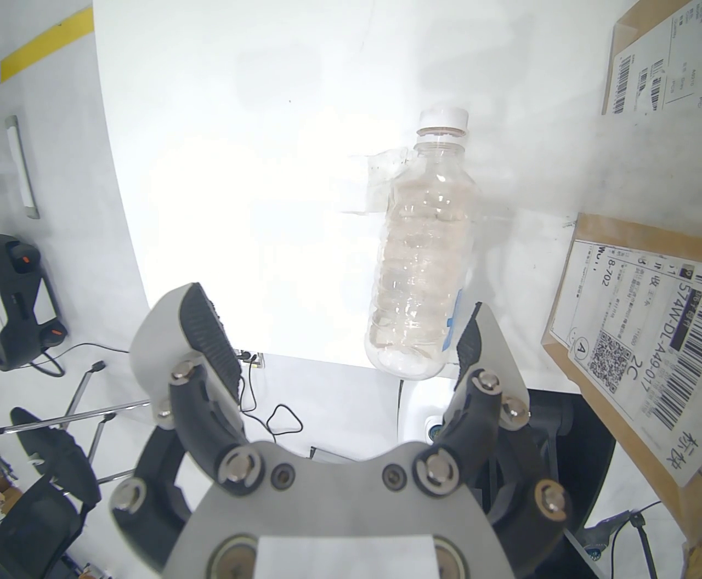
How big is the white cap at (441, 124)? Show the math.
True span ≈ 2.7 cm
Endpoints: (419, 124), (466, 125)
Span in the image = √((466 - 419)² + (125 - 124)²) = 47 px
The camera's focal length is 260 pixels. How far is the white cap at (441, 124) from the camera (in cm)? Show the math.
Depth = focal length × true span / span in the image = 260 × 2.7 / 47 = 14.9 cm
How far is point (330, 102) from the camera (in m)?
0.198
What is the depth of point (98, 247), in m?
1.124
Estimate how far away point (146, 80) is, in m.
0.228
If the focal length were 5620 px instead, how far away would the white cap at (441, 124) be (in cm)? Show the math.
Depth = focal length × true span / span in the image = 5620 × 2.7 / 47 = 322.9 cm
